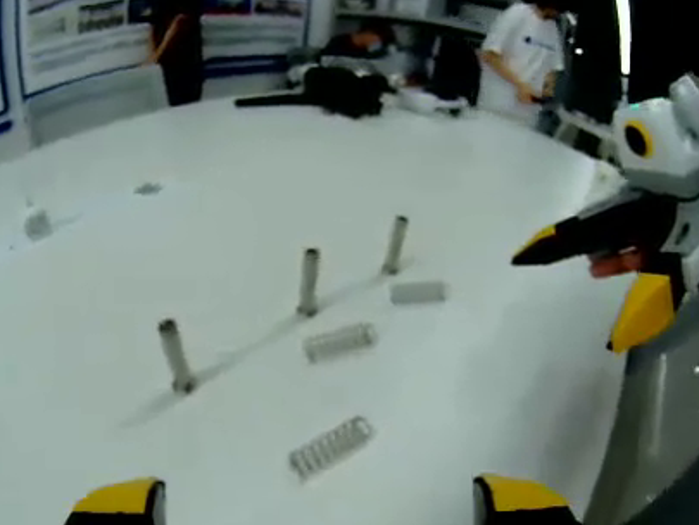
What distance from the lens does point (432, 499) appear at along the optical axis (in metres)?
0.178

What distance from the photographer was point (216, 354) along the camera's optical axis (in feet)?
0.803

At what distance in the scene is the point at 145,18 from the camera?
4.978ft

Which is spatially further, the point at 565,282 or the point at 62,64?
the point at 62,64

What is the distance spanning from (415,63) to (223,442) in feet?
9.349

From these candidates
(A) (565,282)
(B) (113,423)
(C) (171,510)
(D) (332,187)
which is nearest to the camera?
(C) (171,510)

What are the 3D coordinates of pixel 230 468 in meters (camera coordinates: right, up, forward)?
(-0.067, -0.117, 0.177)

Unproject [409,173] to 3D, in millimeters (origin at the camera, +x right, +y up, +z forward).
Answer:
(103, 152, 607)

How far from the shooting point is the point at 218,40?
196.0 cm

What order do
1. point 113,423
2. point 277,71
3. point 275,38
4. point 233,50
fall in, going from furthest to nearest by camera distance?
point 277,71
point 275,38
point 233,50
point 113,423

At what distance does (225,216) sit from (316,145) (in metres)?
0.323

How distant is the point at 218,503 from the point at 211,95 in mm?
2499

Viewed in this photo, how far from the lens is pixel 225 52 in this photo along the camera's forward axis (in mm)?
2045

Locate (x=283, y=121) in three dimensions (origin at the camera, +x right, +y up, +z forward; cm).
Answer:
(-14.8, 34.0, 82.3)

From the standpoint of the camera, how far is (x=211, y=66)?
203.2 cm

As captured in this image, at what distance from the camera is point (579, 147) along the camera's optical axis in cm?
442.2

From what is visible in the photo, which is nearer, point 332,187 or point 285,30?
point 332,187

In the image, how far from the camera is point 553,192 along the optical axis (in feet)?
2.312

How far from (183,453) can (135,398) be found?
0.056m

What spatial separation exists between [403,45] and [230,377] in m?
2.850

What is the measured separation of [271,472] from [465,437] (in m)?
0.128

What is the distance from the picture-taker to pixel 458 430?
220 millimetres

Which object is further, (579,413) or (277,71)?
(277,71)
